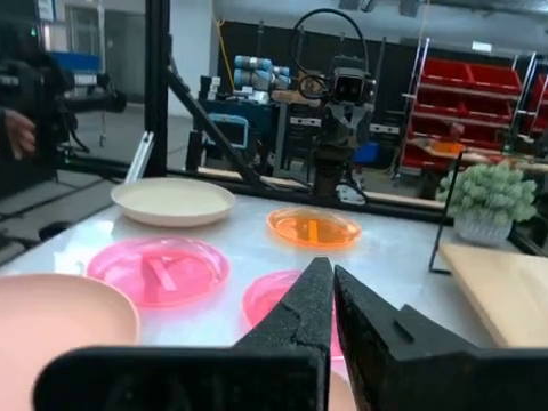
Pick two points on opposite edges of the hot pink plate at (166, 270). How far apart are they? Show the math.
Real span ≈ 15.4 cm
Edges: (87, 271), (228, 271)
Span in the image = 228 - 87 = 141 px
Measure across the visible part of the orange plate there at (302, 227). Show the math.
Real span ≈ 15.1 cm
Edges: (267, 222), (358, 235)
Span in the image = √((358 - 267)² + (235 - 222)²) = 92 px
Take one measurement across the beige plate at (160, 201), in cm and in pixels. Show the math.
Real span ≈ 18.8 cm
Edges: (115, 202), (234, 202)
Span in the image = 234 - 115 = 119 px
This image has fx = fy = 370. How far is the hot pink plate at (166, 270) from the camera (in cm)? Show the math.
Distance from the camera = focal length · real span / span in the image = 370 · 15.4 / 141 = 40.4 cm
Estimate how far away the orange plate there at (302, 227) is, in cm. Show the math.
Distance from the camera = focal length · real span / span in the image = 370 · 15.1 / 92 = 60.7 cm
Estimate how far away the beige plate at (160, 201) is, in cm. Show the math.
Distance from the camera = focal length · real span / span in the image = 370 · 18.8 / 119 = 58.5 cm
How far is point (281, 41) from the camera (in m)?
3.59
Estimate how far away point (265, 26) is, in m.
3.59
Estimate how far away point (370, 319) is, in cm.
6.9
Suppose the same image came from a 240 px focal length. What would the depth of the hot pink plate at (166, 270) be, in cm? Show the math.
Distance from the camera = focal length · real span / span in the image = 240 · 15.4 / 141 = 26.2 cm
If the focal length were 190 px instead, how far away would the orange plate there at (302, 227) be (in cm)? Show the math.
Distance from the camera = focal length · real span / span in the image = 190 · 15.1 / 92 = 31.2 cm
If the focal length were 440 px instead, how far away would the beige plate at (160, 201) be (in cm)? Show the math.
Distance from the camera = focal length · real span / span in the image = 440 · 18.8 / 119 = 69.5 cm
